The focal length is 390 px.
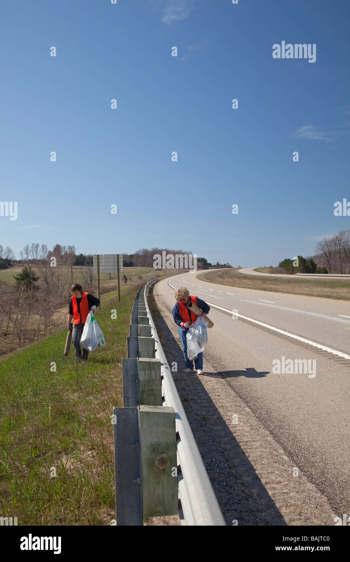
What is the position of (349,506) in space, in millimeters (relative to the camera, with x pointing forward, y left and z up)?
(2975, -1319, -1701)

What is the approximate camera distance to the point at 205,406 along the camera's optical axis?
5402 millimetres

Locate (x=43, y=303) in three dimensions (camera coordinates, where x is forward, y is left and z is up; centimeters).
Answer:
(4162, 1389, -241)

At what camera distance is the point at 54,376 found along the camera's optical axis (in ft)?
25.9

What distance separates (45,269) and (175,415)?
2873 inches

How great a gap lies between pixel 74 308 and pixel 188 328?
275cm

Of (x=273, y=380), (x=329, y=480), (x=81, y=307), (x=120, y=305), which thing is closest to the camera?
(x=329, y=480)

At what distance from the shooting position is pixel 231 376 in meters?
6.88

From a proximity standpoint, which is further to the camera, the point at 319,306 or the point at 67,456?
the point at 319,306

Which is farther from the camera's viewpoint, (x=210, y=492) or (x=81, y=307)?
(x=81, y=307)

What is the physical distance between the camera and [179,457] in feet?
8.68

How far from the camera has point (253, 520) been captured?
2.85m

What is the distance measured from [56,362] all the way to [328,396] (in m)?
6.45

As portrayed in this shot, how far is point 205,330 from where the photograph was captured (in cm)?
711

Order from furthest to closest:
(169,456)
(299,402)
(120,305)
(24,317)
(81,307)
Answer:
(24,317)
(120,305)
(81,307)
(299,402)
(169,456)

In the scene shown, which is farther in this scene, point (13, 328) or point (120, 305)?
point (13, 328)

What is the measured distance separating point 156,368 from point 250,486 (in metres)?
1.45

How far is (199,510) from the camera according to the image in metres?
2.08

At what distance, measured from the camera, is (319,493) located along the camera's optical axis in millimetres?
3164

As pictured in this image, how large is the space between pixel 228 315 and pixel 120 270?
1290 centimetres

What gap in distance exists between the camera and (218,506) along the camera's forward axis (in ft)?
6.91

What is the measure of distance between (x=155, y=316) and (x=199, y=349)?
889cm

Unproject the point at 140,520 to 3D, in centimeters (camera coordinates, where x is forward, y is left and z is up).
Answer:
(251, 22, -153)
